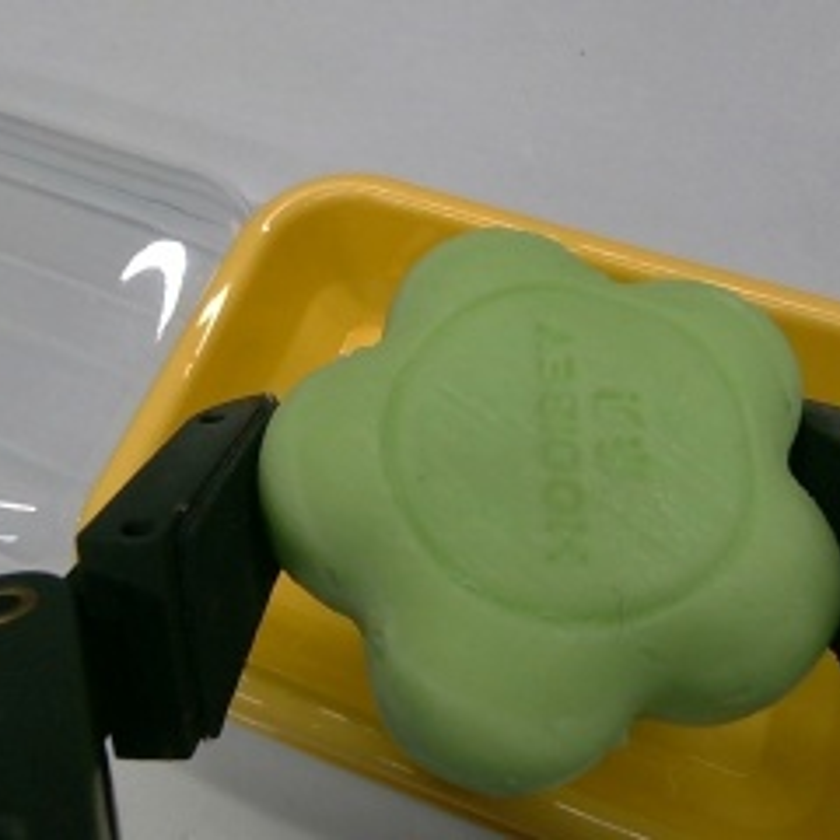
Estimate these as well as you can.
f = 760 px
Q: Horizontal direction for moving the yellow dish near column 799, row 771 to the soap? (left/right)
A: left
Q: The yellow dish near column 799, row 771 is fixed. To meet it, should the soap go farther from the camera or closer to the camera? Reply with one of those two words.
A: farther
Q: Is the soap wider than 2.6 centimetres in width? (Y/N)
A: Y
